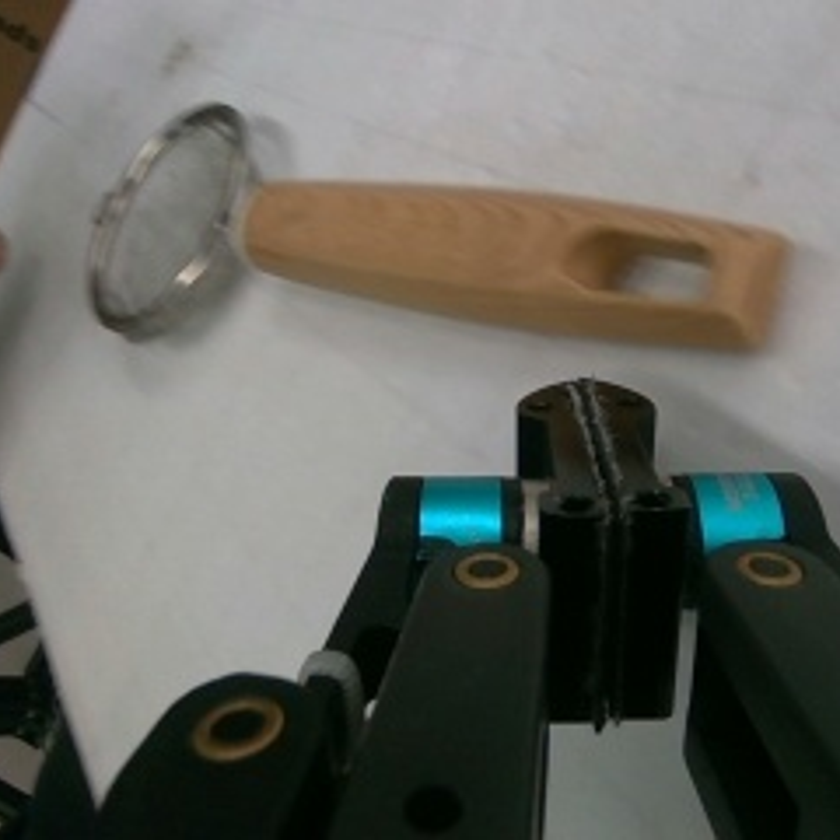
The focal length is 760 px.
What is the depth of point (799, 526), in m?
0.076
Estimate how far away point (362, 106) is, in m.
0.189
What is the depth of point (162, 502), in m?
0.197
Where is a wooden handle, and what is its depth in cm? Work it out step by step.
Location: (488, 253)
Edge pixels: (506, 323), (520, 194)
Span in the image = sqrt((520 - 506)**2 + (323 - 194)**2) = 130 px
True span ~ 2.1 cm
Depth = focal length * true span / span in the image = 760 * 2.1 / 130 = 12.3 cm
